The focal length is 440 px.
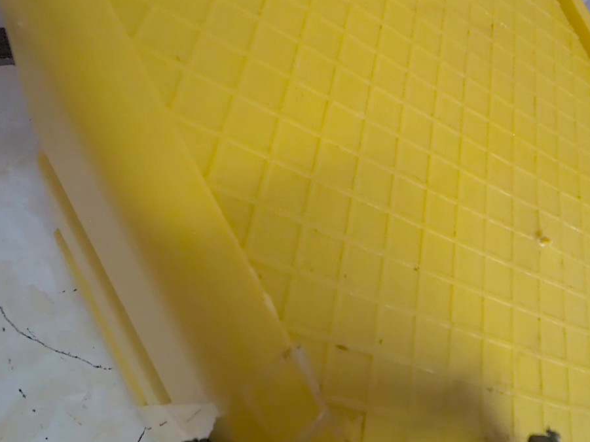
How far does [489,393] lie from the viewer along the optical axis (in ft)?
0.314

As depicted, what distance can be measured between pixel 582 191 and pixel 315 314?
104 mm

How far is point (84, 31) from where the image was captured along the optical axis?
83 millimetres

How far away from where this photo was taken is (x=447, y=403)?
3.60 inches

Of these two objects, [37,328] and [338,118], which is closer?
[338,118]

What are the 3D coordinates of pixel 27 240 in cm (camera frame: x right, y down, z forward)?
(-14.5, 1.0, 26.7)

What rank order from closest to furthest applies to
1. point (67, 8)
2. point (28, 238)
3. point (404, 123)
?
point (67, 8) → point (404, 123) → point (28, 238)

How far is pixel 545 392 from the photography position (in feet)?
0.330

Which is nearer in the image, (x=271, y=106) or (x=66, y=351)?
(x=271, y=106)

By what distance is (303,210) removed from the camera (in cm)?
9.3

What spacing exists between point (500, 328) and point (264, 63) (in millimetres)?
81

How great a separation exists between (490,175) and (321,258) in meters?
0.059

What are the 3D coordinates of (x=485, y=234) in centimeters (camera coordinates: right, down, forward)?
(5.0, 0.3, 10.9)

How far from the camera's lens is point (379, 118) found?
10.9cm

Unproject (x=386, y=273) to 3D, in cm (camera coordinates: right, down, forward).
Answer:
(2.1, 1.1, 9.5)

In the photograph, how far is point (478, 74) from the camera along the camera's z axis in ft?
0.428

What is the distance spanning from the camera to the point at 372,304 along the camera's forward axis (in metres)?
0.092

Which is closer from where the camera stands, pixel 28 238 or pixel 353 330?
pixel 353 330

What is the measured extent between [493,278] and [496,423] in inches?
1.24

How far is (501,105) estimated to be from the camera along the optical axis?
0.427 ft

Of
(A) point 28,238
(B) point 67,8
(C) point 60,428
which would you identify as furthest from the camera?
(A) point 28,238

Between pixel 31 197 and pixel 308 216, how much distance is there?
0.236 m

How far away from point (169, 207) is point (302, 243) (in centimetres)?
2.7
